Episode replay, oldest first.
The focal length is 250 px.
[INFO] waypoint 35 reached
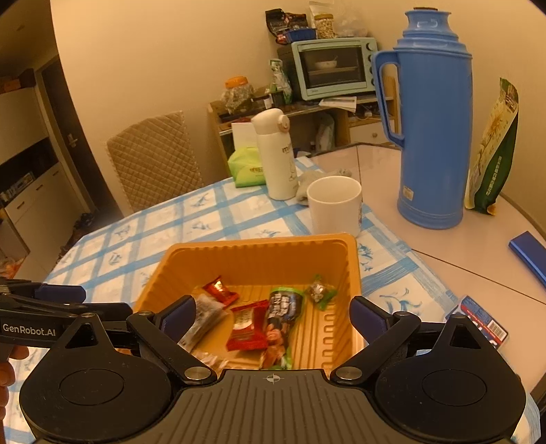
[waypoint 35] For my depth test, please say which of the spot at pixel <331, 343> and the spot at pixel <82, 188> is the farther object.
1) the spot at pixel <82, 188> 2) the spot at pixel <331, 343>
1
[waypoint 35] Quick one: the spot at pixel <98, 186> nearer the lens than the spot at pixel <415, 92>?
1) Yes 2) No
2
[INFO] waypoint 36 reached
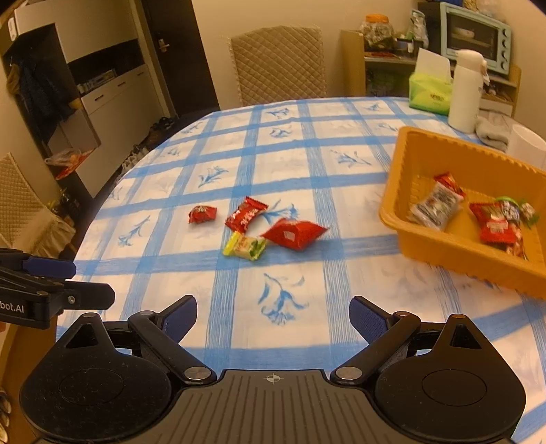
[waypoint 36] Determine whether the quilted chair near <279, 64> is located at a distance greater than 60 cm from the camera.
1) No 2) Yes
2
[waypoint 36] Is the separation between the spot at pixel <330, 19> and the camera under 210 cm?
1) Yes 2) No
1
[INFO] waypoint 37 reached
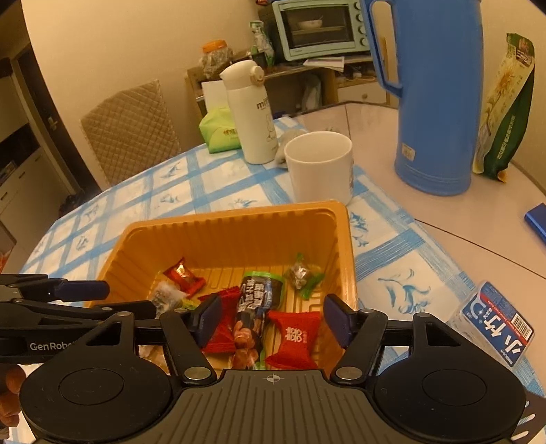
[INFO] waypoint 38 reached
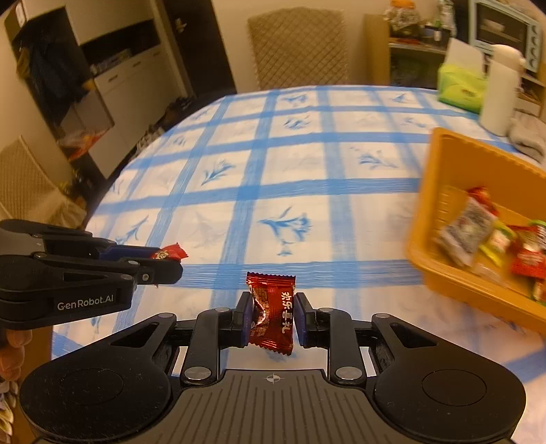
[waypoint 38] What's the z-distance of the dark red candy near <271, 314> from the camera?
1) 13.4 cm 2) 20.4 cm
1
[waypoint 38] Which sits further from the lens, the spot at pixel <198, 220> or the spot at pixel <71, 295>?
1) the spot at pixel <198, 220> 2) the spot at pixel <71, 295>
1
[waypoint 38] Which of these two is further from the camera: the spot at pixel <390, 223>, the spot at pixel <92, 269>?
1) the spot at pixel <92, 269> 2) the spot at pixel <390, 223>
2
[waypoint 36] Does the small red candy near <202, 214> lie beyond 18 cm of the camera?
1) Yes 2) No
1
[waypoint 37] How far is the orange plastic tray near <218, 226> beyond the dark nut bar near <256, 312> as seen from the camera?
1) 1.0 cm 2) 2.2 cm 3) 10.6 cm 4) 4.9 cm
4
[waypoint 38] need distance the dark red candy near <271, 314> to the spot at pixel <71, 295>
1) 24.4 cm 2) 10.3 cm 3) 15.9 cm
2
